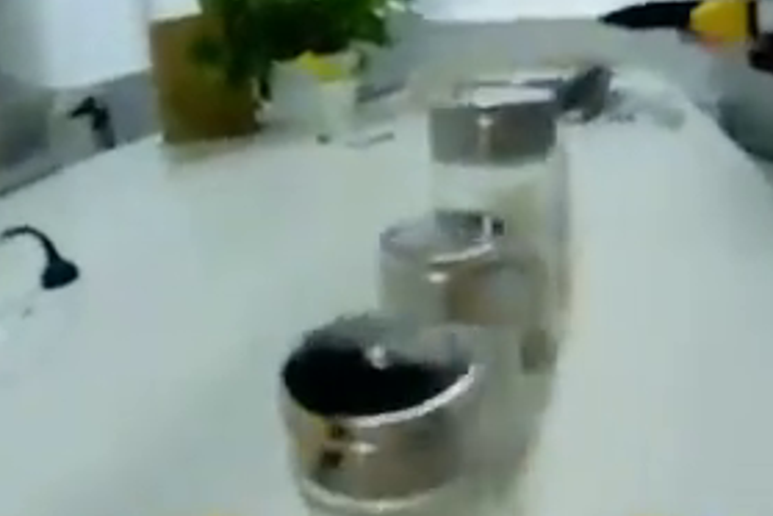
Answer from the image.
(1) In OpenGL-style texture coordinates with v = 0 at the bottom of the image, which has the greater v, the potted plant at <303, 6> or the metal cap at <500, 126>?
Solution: The potted plant.
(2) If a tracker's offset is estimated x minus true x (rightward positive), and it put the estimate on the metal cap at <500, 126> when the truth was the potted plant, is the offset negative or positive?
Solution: Positive.
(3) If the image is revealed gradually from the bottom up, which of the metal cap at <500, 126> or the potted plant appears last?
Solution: The potted plant.
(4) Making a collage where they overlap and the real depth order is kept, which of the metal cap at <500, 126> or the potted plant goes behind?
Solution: The potted plant.
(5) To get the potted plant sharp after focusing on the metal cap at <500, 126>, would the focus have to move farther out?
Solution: Yes.
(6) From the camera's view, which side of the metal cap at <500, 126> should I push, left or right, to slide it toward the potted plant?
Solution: Right.
